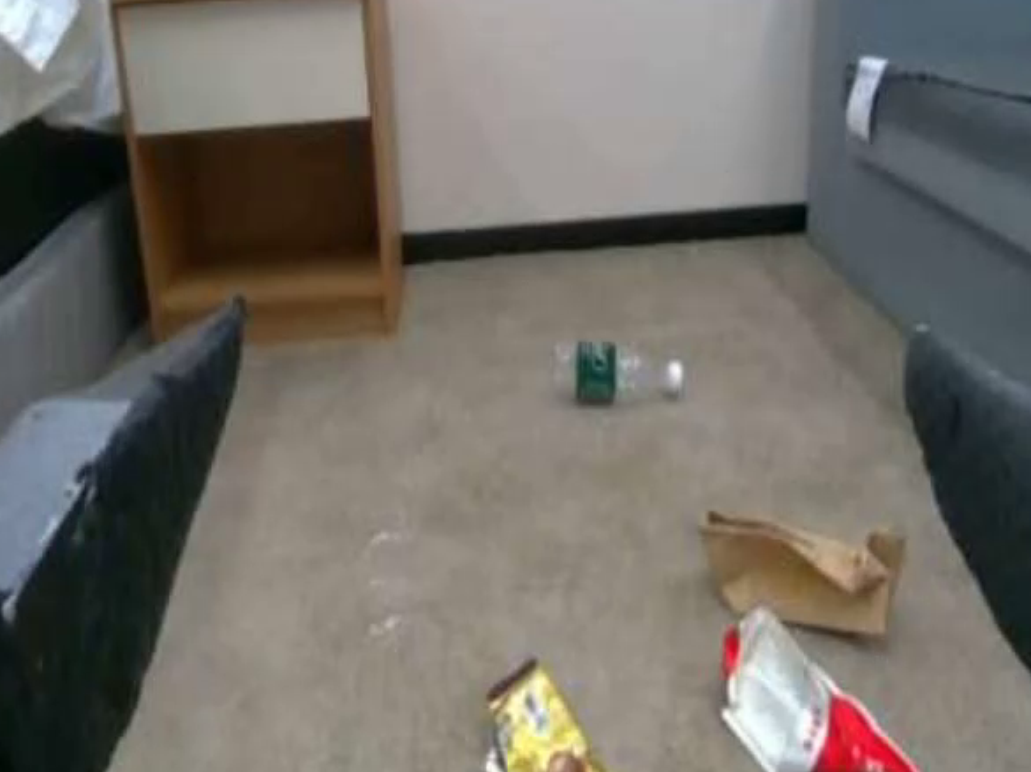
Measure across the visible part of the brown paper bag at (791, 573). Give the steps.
Physical size ≈ 16.8 cm
Edge pixels: (710, 564), (895, 585)
Apparent size = √((895 − 710)² + (585 − 564)²) = 186 px
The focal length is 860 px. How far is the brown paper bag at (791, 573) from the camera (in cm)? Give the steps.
Depth = focal length × physical size / apparent size = 860 × 16.8 / 186 = 77.7 cm
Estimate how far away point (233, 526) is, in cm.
100.6
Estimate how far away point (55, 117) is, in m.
1.255
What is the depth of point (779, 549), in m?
0.813
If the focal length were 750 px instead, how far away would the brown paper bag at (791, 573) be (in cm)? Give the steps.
Depth = focal length × physical size / apparent size = 750 × 16.8 / 186 = 67.7 cm
